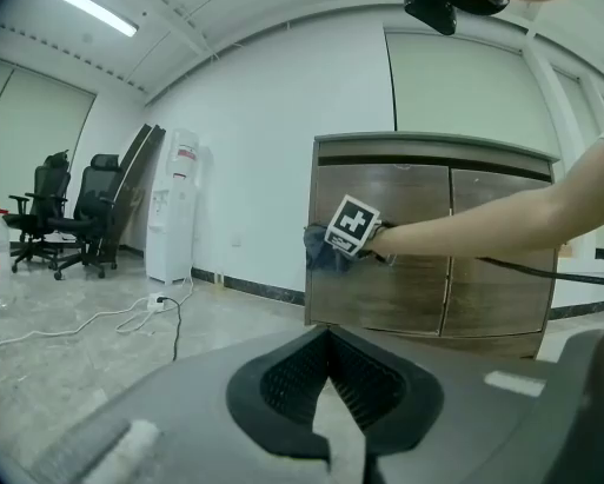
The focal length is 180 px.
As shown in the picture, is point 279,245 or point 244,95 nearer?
point 279,245

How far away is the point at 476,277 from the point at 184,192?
1814 millimetres

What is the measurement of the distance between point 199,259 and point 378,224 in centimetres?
158.3

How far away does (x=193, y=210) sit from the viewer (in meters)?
1.446

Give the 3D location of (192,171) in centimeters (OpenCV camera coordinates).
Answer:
(-98.8, -62.1, 141.4)

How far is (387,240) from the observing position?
290 millimetres

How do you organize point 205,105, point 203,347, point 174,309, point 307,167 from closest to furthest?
point 203,347
point 174,309
point 307,167
point 205,105

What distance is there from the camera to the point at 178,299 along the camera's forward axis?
99.4 cm

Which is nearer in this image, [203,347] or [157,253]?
[203,347]

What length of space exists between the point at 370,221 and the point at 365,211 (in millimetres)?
19

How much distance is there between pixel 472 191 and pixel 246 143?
4.780 ft

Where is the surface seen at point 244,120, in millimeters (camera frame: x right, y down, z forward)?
(-507, -1016, 1305)

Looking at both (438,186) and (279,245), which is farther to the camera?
(279,245)

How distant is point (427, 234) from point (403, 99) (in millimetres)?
1396

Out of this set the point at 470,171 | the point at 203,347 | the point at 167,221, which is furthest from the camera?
the point at 167,221

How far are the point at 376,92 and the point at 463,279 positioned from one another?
1236 mm

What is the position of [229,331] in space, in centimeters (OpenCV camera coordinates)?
(-34.2, 41.0, 75.0)

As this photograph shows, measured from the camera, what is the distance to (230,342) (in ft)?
2.197

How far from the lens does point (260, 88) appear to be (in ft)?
4.113

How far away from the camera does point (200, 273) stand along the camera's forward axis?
146.5 cm

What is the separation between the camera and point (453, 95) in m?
0.801

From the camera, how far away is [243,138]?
130.1 cm

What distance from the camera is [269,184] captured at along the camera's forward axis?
1195mm
